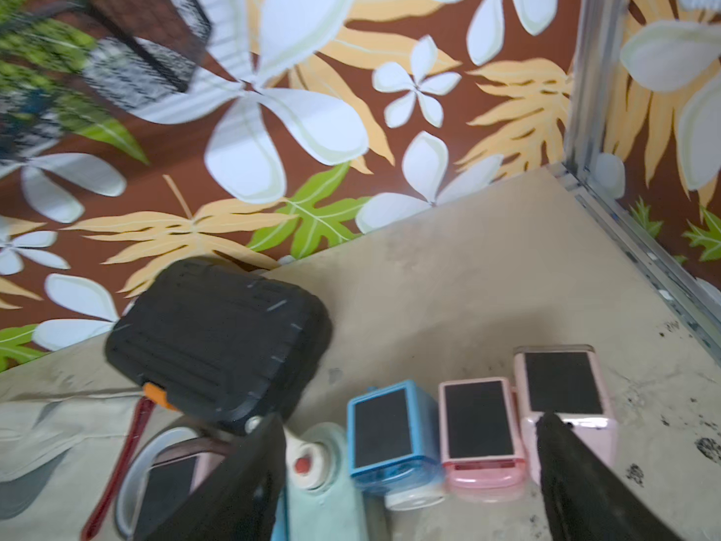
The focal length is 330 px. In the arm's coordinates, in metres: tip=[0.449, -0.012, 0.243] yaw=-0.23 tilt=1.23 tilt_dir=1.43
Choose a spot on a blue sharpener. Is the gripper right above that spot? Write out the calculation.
Blue sharpener: at (392, 416)
Going straight down, the gripper lands at: (481, 527)
Error right in the image ≈ -0.048 m
Error up in the image ≈ 0.050 m
Image right, in the arm's axes = (cos(yaw), sin(yaw)) = (cos(-0.23), sin(-0.23)) = (0.974, -0.228)
Image up, in the arm's axes = (-sin(yaw), cos(yaw)) = (0.228, 0.974)
Move = error right × image right + error up × image up = -0.048 × (0.974, -0.228) + 0.050 × (0.228, 0.974) = (-0.035, 0.060) m
Target = tip + move = (0.449, -0.012) + (-0.035, 0.060) = (0.414, 0.048) m
Distance to move = √((-0.035)² + 0.060²) = 0.069 m
Lined up (within 0.02 m)? 0.069 ≥ 0.02, so no
